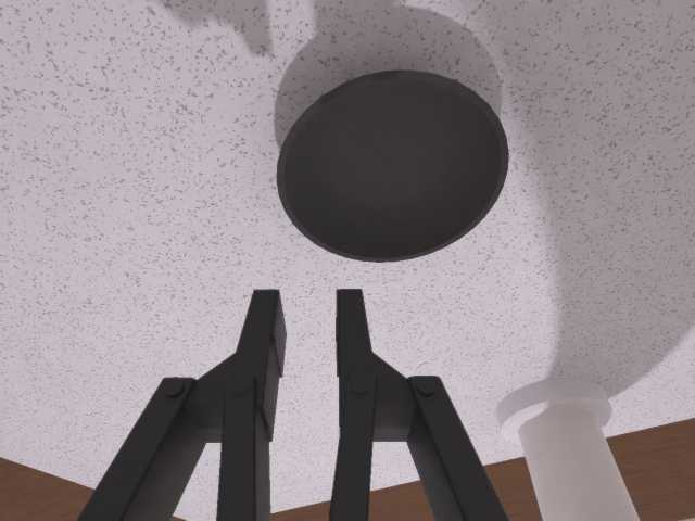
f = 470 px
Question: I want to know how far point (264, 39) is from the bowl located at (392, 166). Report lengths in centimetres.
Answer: 7.6 centimetres

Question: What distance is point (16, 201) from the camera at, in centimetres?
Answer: 22.5 centimetres

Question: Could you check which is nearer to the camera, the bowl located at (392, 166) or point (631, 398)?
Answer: the bowl located at (392, 166)

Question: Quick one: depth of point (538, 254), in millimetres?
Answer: 267 millimetres

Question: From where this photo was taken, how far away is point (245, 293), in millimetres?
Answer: 281 millimetres

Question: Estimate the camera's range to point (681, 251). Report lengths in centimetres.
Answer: 27.1 centimetres

